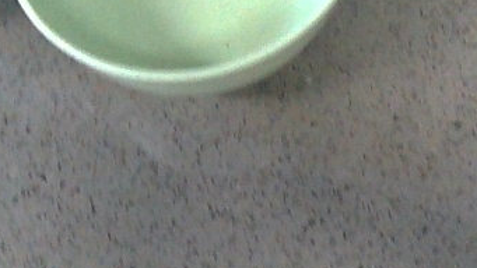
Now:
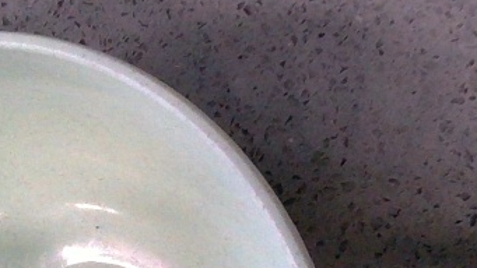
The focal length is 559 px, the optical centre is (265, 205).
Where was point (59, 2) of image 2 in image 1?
out of view
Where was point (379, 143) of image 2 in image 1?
out of view
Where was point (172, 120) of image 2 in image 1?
out of view
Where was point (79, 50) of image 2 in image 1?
out of view
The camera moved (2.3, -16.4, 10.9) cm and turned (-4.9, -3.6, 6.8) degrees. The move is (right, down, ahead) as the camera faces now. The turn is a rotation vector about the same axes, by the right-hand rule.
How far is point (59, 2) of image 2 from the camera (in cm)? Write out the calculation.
Same point in image 1: out of view, so can't triangulate
Estimated depth ≈ 16.1 cm
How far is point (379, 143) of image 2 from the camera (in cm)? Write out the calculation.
Same point in image 1: out of view, so can't triangulate
Estimated depth ≈ 14.3 cm
